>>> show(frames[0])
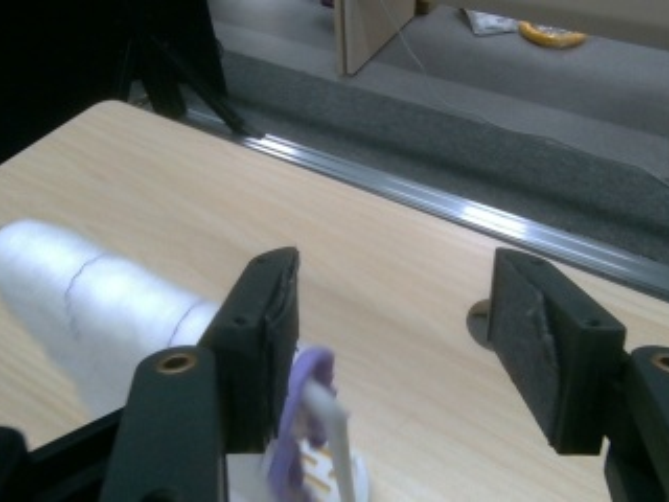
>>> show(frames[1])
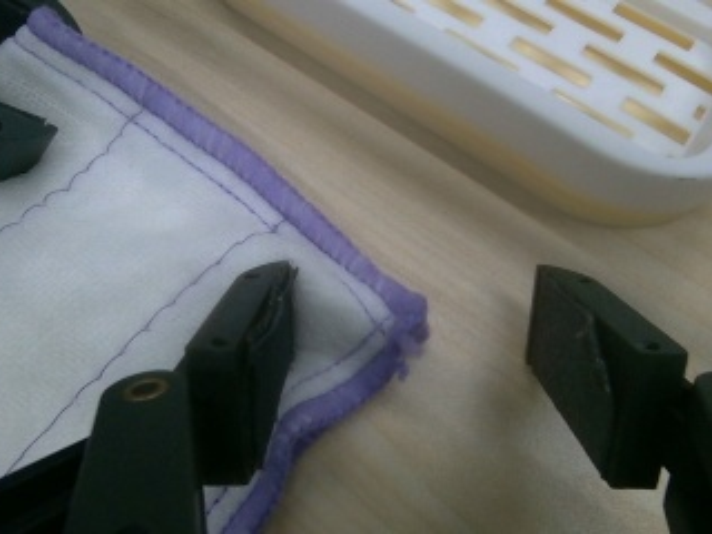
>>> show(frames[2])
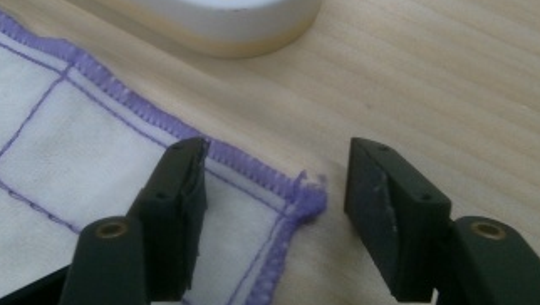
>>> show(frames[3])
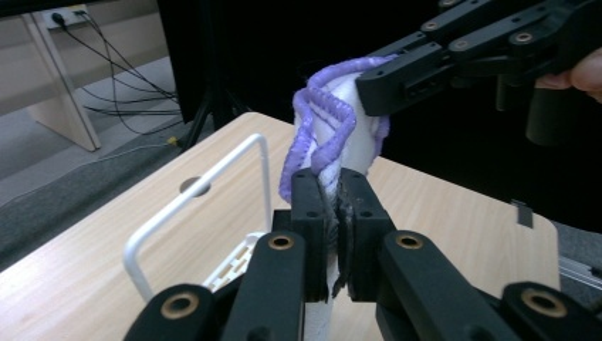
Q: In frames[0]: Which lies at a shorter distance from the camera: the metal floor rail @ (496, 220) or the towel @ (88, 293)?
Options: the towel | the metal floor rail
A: the towel
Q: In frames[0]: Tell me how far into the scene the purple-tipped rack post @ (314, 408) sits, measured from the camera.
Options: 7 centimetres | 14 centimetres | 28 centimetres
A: 14 centimetres
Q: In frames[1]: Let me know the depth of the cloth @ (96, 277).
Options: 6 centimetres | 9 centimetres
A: 9 centimetres
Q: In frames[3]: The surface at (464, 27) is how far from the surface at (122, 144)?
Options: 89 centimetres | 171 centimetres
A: 171 centimetres
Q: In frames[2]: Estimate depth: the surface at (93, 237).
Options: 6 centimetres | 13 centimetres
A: 6 centimetres
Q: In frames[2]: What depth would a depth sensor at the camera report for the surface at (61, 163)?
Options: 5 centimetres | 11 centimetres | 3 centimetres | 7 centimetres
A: 11 centimetres
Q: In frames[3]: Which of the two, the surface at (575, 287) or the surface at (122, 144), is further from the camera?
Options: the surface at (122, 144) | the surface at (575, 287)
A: the surface at (122, 144)
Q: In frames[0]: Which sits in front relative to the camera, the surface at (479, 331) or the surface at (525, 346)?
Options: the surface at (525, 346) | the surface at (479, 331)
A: the surface at (525, 346)
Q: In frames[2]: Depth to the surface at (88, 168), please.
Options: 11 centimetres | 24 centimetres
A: 11 centimetres
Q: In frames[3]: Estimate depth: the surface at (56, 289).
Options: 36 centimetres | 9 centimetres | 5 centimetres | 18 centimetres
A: 36 centimetres
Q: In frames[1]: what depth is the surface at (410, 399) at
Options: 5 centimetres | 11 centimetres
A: 11 centimetres
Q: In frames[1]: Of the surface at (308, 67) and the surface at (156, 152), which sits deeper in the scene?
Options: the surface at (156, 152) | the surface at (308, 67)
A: the surface at (308, 67)
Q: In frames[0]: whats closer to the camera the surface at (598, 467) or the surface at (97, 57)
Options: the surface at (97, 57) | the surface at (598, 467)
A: the surface at (598, 467)
